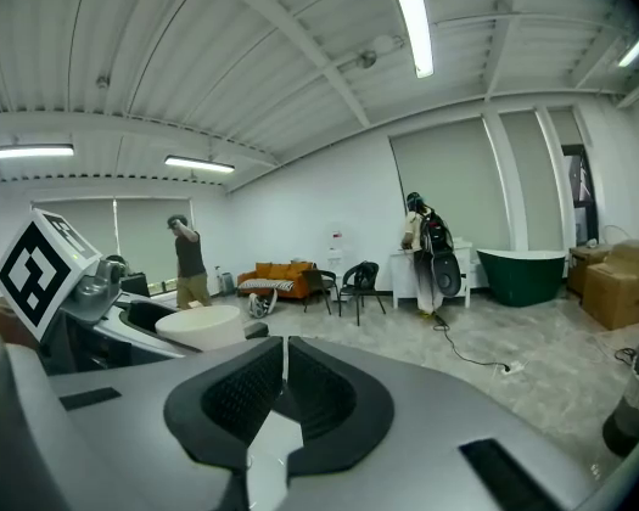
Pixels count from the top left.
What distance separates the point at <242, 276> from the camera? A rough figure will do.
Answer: 3.70 metres
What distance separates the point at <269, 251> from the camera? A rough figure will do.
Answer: 3.86 metres
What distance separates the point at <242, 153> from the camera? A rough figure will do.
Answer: 2.55 metres
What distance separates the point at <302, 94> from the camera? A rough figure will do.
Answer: 1.73 metres
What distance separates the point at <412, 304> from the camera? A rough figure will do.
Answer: 2.43 metres
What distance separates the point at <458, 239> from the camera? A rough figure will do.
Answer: 2.30 metres
